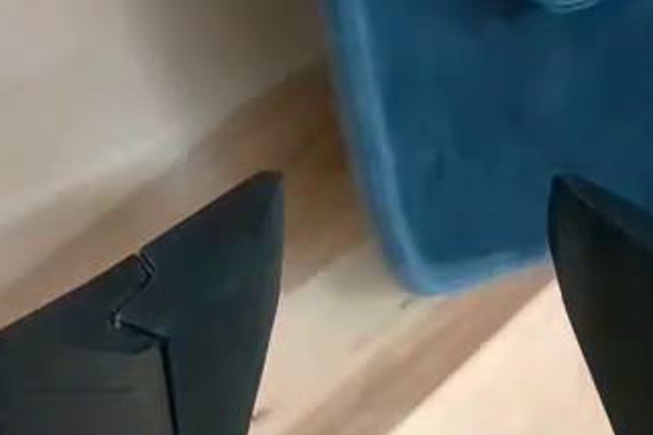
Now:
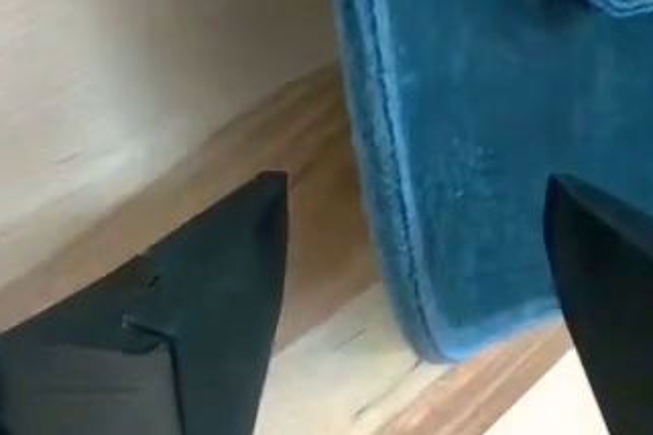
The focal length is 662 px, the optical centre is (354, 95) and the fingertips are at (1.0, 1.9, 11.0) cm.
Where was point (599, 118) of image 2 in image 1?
[548, 93]
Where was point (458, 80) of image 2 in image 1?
[428, 66]
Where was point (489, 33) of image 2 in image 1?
[454, 28]
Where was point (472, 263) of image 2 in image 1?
[449, 223]
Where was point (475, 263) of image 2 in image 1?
[451, 223]
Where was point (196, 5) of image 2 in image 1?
[217, 7]
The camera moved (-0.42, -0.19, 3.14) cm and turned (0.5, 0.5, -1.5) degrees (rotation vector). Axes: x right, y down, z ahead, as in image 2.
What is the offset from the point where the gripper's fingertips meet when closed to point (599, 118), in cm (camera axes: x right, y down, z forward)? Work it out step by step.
In image 1: (548, 93)
Lens distortion: small
With the camera's turn undone = (548, 93) rotated by (-0.5, -0.5, 1.5) degrees = (542, 104)
Parallax in x = 542 - 599 = -57 px
Pixels from centre = 542 - 354 = 188 px
Depth = (focal length * move right - pixels from centre * move ahead) / parallax = (662 * (-0.42) - 188 * 3.14) / (-57) = (-278.04 - 590.32) / (-57) = -868.36 / (-57) = 15.2 cm
Right of the camera = (x - centre x) * depth / focal length = (599 - 354) * 15.2 / 662 = 5.6 cm
Down from the camera = (y - centre y) * depth / focal length = (118 - 95) * 15.2 / 662 = 0.5 cm
Offset = (right, down, depth) - fingertips = (5.6, 0.5, 15.2) - (1.0, 1.9, 11.0) = (4.6, -1.4, 4.2) cm
Would closing now pinch that exact spot? no
